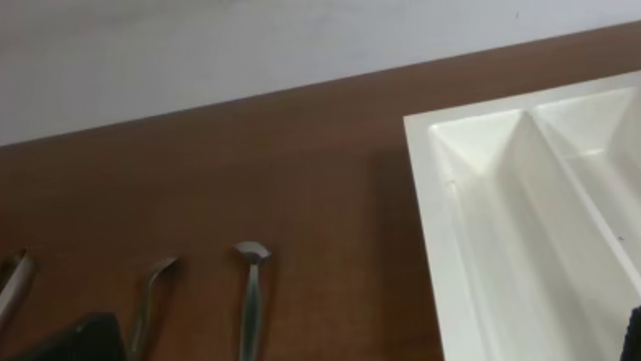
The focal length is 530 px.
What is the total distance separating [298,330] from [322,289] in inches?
1.32

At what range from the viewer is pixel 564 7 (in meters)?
0.556

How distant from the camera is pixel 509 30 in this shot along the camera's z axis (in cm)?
57.5

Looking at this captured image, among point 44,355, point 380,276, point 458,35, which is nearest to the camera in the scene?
point 44,355

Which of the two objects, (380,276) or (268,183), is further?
(268,183)

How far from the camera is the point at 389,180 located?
0.432m

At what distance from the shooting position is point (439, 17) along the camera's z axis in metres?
0.574

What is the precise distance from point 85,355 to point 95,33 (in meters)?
0.601

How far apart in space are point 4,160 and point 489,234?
583 mm

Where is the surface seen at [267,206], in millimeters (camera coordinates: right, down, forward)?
(-42, 21, 447)

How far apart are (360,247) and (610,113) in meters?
0.210

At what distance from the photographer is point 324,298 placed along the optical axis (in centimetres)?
34.4

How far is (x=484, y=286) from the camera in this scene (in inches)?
12.57

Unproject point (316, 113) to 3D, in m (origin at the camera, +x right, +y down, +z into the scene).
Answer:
(-0.003, -0.072, 0.565)

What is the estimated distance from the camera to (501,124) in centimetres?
38.5

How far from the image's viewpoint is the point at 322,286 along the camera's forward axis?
35.4cm

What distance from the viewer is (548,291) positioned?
0.304 m

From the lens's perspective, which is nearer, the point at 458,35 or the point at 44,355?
the point at 44,355

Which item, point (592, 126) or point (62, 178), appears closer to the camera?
point (592, 126)

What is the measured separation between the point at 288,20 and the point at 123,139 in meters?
0.233

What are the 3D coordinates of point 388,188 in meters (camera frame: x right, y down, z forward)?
(0.055, 0.006, 0.422)

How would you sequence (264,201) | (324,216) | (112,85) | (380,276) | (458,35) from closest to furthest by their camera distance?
1. (380,276)
2. (324,216)
3. (264,201)
4. (458,35)
5. (112,85)

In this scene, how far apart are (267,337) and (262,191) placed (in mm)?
161
